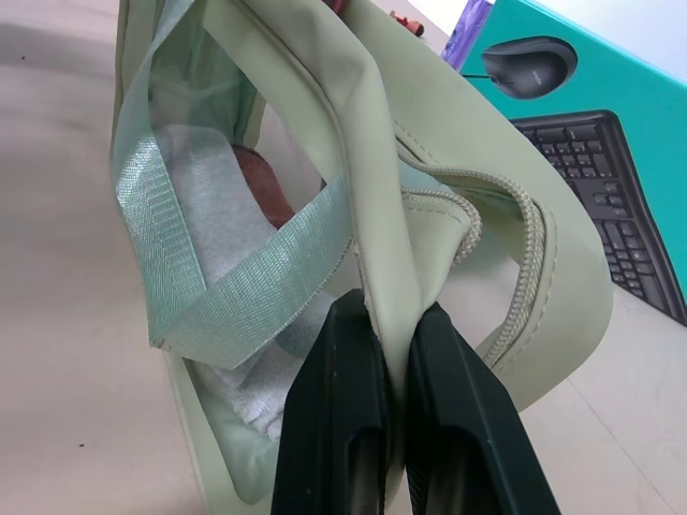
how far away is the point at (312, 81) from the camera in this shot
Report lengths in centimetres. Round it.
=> 11 cm
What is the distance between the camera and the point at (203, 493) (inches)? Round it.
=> 7 in
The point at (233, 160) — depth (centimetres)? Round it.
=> 20 cm
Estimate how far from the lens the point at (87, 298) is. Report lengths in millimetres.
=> 210 mm
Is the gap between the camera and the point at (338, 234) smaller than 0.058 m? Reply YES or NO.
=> NO
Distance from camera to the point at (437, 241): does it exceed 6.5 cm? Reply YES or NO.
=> YES
